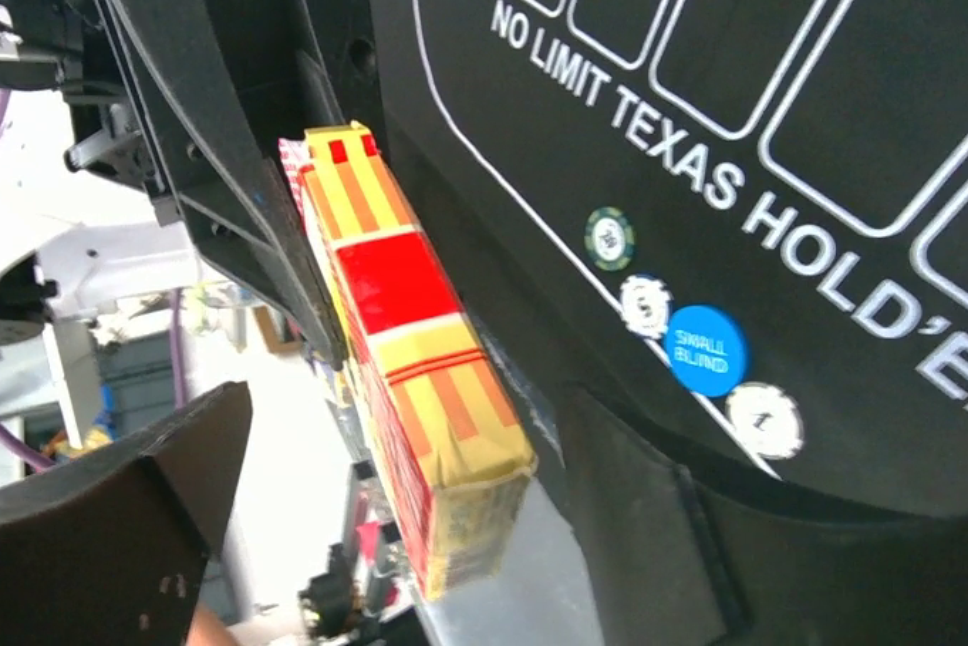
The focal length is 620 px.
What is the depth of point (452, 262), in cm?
58.3
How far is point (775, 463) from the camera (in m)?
0.310
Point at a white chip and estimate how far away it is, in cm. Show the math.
Position in the image: (764, 411)
Edges: (765, 384), (765, 457)
Size in the image = 457 - 384 = 73 px
Real size ≈ 3.8 cm
Distance = focal length * real size / size in the image = 620 * 3.8 / 73 = 32.3 cm
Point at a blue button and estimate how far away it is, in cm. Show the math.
Position in the image: (705, 340)
Edges: (705, 306), (705, 394)
Size in the image = 394 - 306 = 88 px
Real size ≈ 4.9 cm
Distance = focal length * real size / size in the image = 620 * 4.9 / 88 = 34.5 cm
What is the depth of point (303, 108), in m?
0.202
